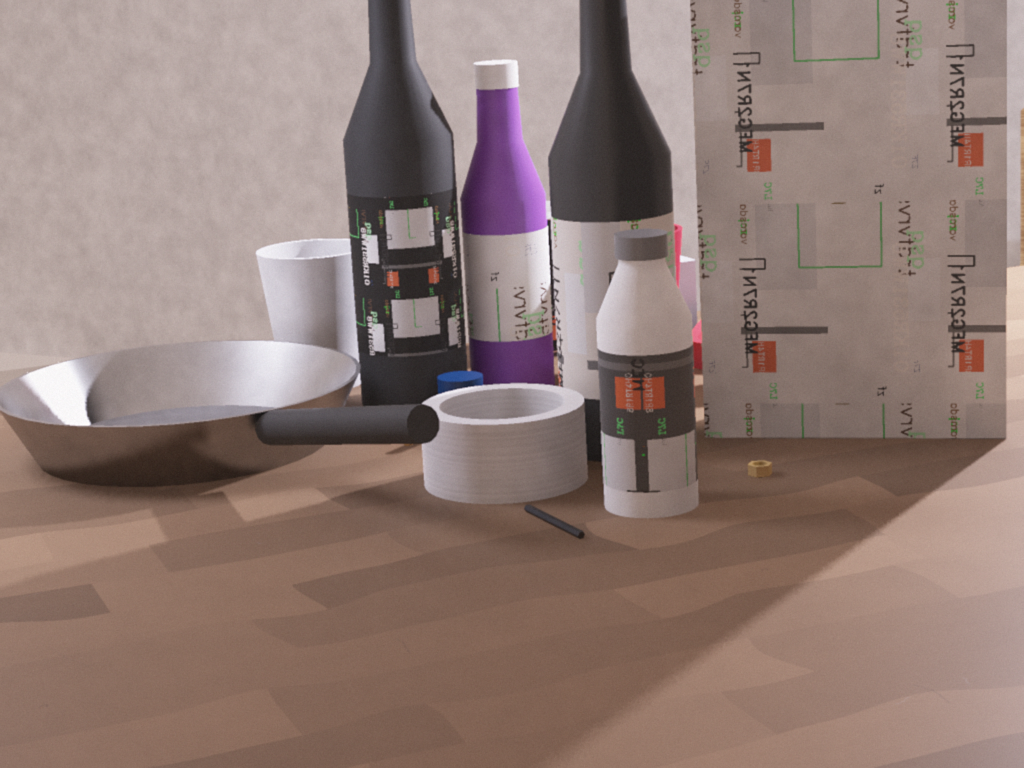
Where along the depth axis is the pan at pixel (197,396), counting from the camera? 4.9 feet
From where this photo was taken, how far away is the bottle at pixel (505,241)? 4.8 feet
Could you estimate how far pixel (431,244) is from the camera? 4.7 feet
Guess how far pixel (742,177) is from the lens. 4.3 feet
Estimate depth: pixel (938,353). 4.3 feet
